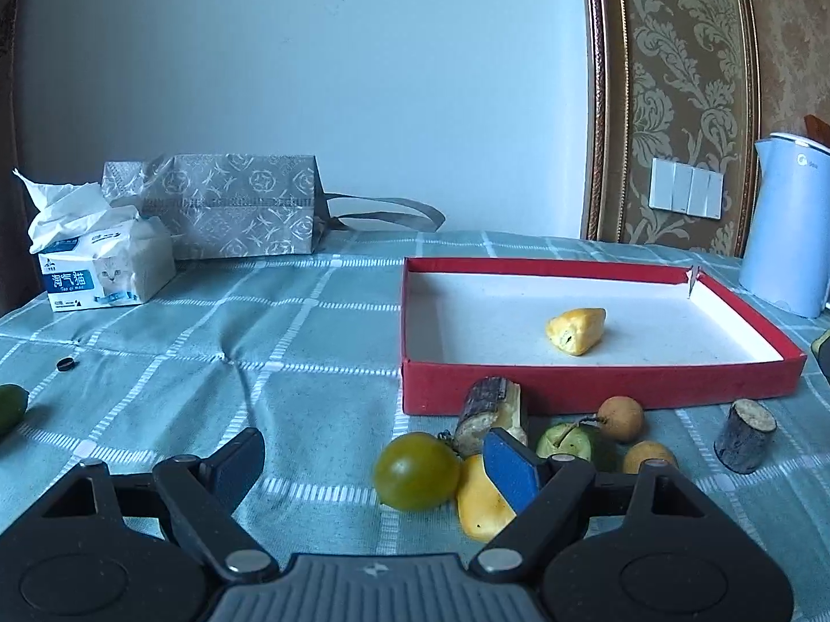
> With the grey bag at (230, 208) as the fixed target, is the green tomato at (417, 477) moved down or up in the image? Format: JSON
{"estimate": "up"}
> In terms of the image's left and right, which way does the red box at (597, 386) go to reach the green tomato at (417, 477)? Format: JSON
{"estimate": "left"}
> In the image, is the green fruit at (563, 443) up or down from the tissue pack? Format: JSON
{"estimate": "down"}
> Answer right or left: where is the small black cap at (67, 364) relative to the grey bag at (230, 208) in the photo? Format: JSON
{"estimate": "left"}
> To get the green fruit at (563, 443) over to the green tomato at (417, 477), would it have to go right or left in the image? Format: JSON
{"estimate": "left"}
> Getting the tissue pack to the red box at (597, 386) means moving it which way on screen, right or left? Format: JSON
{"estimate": "right"}
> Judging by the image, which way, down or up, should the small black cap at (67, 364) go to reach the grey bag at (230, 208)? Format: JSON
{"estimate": "up"}
